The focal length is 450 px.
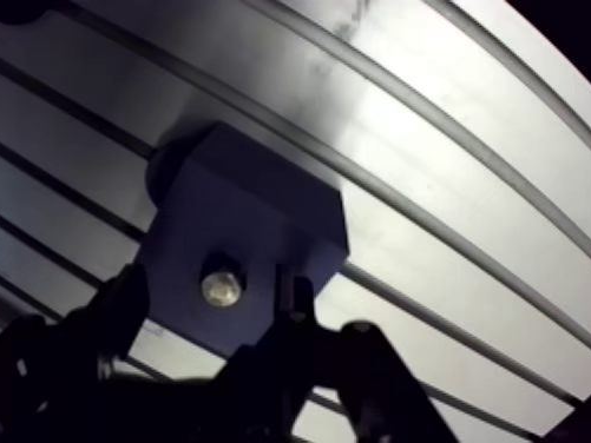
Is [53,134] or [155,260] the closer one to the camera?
[155,260]

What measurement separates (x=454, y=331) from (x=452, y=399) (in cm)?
6.9

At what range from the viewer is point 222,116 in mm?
228

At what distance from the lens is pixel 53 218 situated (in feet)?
0.843

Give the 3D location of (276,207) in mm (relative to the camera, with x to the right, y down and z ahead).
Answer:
(-7, -5, 173)

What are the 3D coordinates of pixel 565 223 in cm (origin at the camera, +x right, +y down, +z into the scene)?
(17.1, 0.0, 24.9)

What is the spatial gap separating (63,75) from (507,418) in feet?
1.308

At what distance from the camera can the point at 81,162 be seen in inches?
9.49

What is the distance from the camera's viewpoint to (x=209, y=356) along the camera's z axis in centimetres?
29.6

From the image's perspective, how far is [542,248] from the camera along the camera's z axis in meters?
0.250

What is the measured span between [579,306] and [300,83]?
23.9 centimetres

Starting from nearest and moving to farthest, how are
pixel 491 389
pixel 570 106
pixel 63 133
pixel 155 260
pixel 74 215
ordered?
1. pixel 155 260
2. pixel 570 106
3. pixel 63 133
4. pixel 74 215
5. pixel 491 389

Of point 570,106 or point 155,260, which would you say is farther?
point 570,106

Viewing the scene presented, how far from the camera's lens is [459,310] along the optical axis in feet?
0.886

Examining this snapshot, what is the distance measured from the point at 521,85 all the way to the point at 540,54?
0.021m

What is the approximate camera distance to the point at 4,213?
0.842 feet

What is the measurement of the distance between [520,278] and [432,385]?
0.333ft

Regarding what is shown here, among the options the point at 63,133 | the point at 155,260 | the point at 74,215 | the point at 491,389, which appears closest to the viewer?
the point at 155,260

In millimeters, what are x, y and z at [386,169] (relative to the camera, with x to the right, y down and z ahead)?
(48, -28, 235)

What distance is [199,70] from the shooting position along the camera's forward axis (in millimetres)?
224

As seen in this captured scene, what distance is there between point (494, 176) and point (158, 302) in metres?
0.186

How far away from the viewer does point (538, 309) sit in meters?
0.271

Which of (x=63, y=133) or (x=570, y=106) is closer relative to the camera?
(x=570, y=106)
